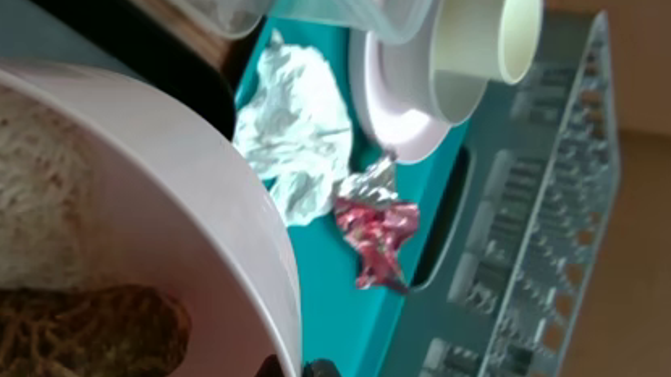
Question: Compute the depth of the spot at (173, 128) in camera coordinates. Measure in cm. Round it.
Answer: about 9 centimeters

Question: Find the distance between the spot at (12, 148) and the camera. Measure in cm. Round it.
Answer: about 11 centimeters

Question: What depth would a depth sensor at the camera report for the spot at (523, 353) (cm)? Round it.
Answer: about 77 centimeters

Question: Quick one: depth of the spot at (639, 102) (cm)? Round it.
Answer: about 94 centimeters

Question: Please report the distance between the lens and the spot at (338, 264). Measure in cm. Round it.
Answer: about 41 centimeters

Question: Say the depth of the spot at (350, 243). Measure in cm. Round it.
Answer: about 42 centimeters

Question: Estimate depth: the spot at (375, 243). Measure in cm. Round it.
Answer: about 40 centimeters

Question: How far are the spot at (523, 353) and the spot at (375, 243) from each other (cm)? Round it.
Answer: about 47 centimeters

